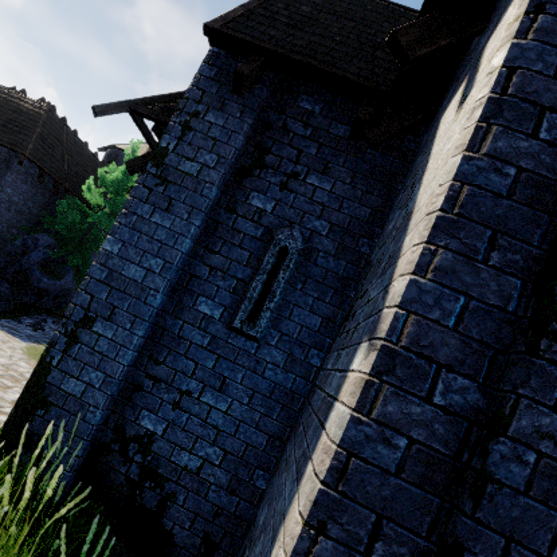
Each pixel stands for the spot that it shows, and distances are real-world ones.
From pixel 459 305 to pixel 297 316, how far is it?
312 centimetres

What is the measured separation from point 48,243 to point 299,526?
19.8 m

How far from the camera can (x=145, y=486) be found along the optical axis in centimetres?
482

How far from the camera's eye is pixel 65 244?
2126 centimetres

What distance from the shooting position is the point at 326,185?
18.1ft

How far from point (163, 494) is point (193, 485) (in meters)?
0.37

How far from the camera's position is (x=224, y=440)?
491 centimetres

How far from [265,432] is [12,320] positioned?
14.2 metres

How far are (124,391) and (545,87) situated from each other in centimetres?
485

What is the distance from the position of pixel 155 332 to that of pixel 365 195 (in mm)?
3127

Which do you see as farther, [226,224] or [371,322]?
[226,224]

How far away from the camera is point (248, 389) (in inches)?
198

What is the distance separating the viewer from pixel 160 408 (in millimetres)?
4993

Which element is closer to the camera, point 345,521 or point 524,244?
point 345,521

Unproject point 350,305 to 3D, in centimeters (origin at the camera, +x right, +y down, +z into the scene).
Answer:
(79, 30, 479)

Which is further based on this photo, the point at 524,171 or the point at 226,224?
the point at 226,224

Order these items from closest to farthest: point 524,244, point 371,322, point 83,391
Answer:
point 524,244
point 371,322
point 83,391

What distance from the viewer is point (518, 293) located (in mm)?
2168

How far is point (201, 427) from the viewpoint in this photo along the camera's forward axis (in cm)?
494

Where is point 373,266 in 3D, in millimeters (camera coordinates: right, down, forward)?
(910, -112, 4188)

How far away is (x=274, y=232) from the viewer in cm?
537

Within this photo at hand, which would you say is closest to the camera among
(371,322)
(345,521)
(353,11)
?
(345,521)

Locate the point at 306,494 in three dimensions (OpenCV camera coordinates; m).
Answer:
(0.14, 1.08, 2.13)
